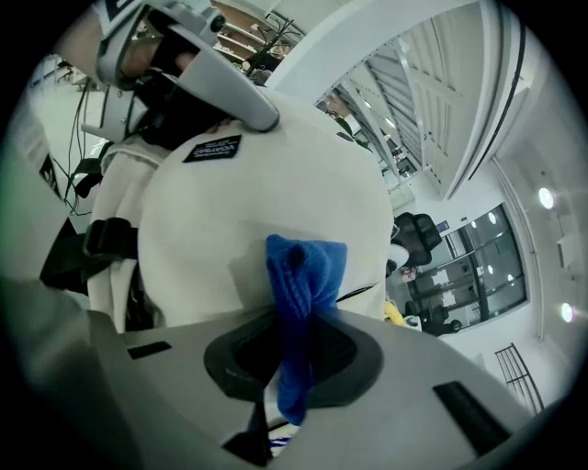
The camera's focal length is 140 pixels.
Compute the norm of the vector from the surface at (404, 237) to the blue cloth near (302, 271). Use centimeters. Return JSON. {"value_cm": 134.8}
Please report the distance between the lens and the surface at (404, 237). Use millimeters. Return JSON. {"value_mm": 1049}
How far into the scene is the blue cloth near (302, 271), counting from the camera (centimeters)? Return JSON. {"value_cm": 8.8}
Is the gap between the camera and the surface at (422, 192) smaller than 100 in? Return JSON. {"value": false}
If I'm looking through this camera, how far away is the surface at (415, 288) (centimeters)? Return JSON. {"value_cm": 388.9}
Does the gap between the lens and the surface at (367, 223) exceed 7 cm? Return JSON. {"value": true}
